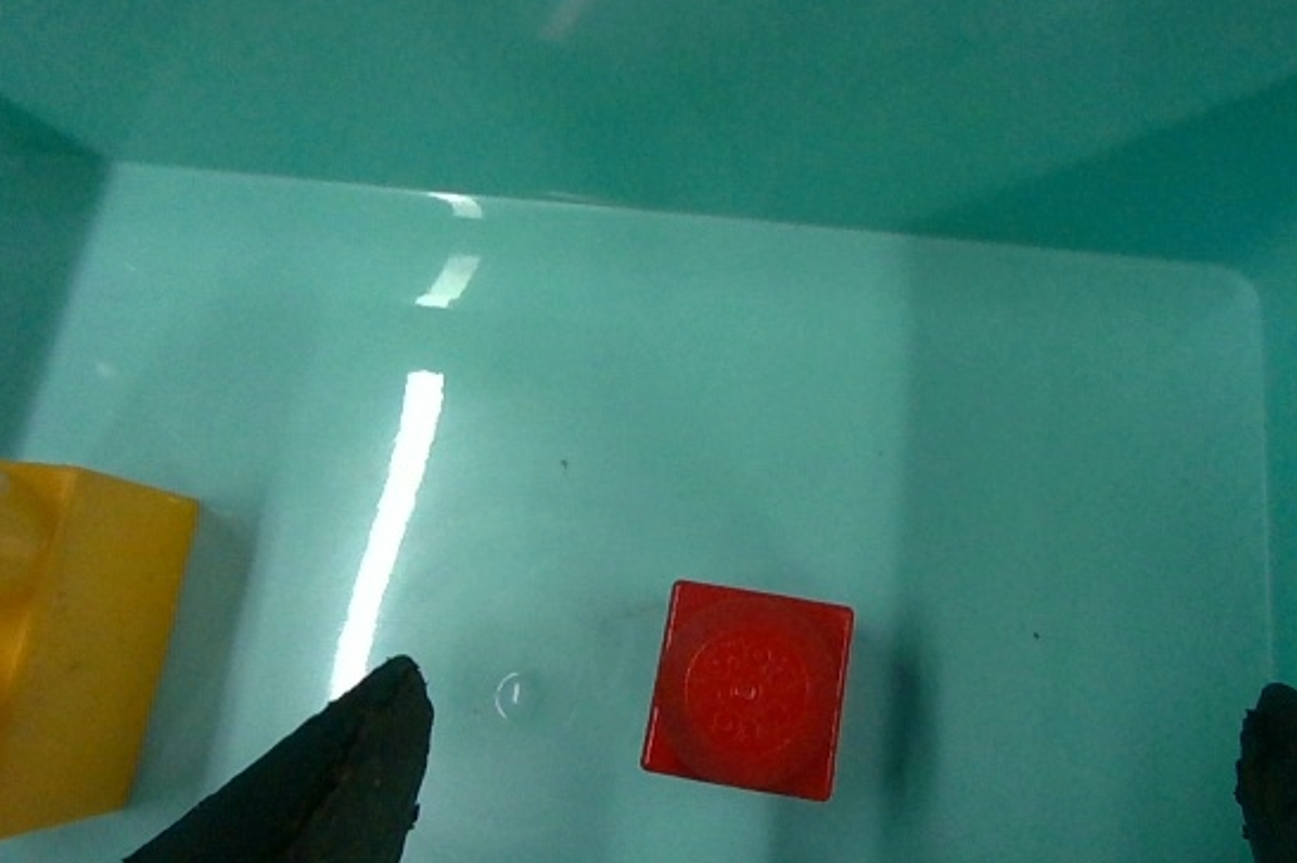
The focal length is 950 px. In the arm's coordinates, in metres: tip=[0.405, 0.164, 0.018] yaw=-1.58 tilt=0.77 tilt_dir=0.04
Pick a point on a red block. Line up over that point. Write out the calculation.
Red block: pixel (748, 688)
Where the gripper would land: (814, 627)
Offset right in the picture: about -0.010 m
Offset up in the picture: about -0.008 m
Picture right, in the arm's axes = (cos(yaw), sin(yaw)) = (cos(-1.58), sin(-1.58)) = (-0.009, -1.000)
Picture up, in the arm's axes = (-sin(yaw), cos(yaw)) = (1.000, -0.009)
Move = offset right * picture right + offset up * picture up = -0.010 * (-0.009, -1.000) + (-0.008) * (1.000, -0.009) = (-0.008, 0.010) m
Target = tip + move = (0.405, 0.164) + (-0.008, 0.010) = (0.397, 0.174) m
Length of the move = sqrt((-0.008)^2 + 0.010^2) = 0.013 m
Already lined up (within 0.02 m)? 0.013 < 0.02, so yes
